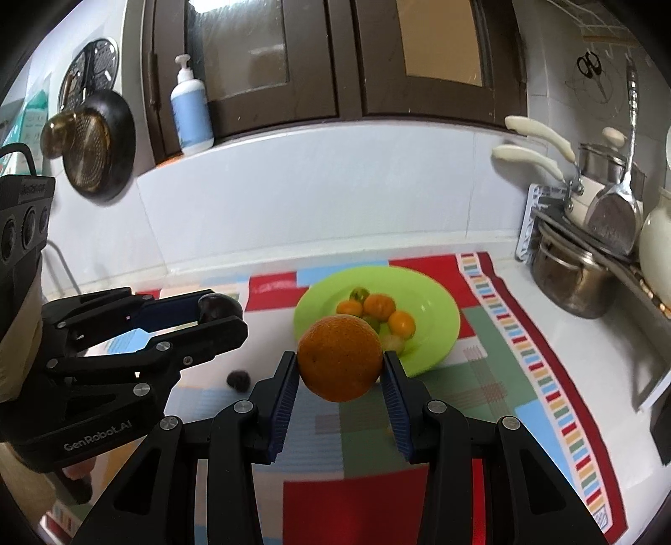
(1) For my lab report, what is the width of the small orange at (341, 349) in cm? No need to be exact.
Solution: 4 centimetres
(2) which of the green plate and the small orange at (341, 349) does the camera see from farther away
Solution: the green plate
